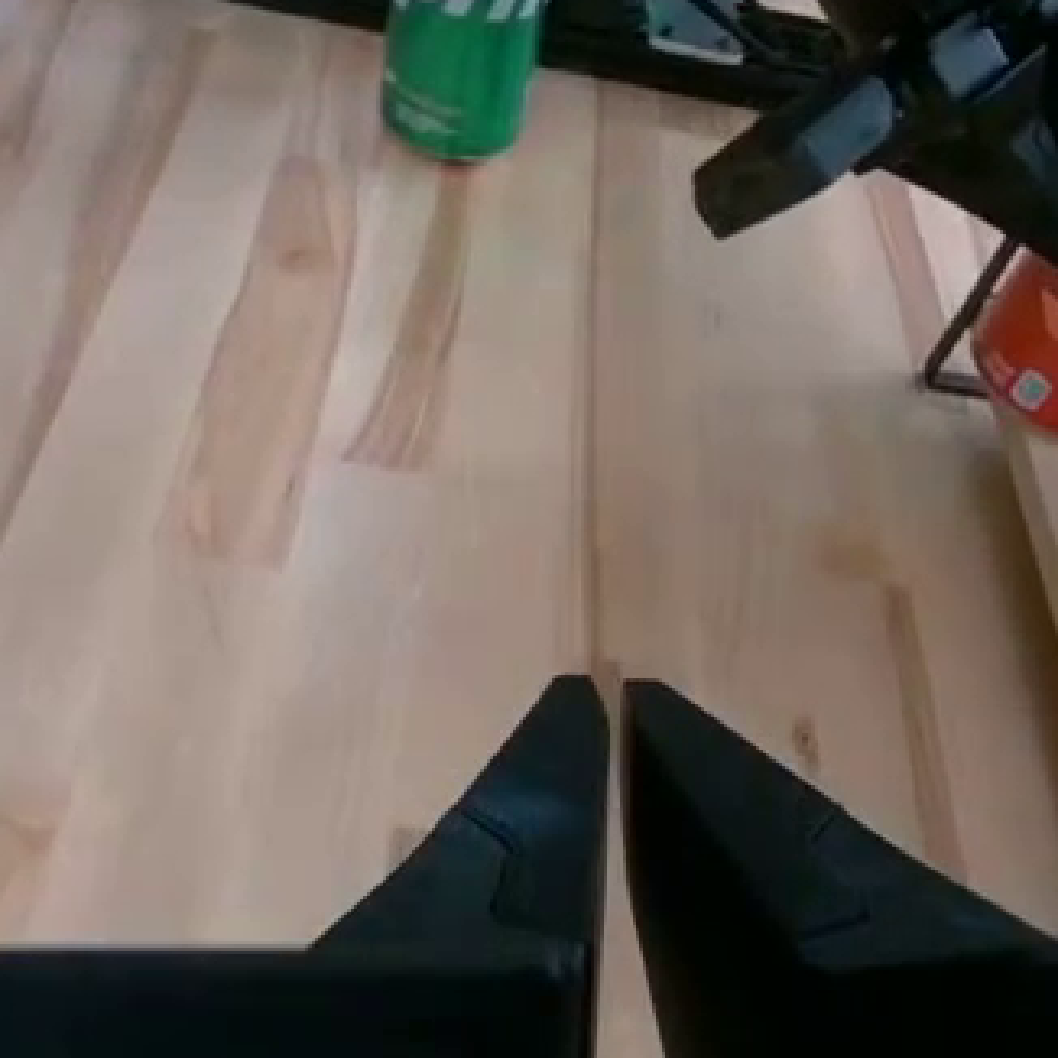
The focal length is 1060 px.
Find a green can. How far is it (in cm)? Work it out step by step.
Pixel: (449, 60)
Endpoints: (387, 68), (533, 68)
Apparent size = 533 - 387 = 146 px
Actual size ≈ 6.2 cm
Distance = focal length * actual size / apparent size = 1060 * 6.2 / 146 = 45.0 cm
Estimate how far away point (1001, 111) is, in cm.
29.0
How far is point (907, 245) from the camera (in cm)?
51.0
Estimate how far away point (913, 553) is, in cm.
39.4
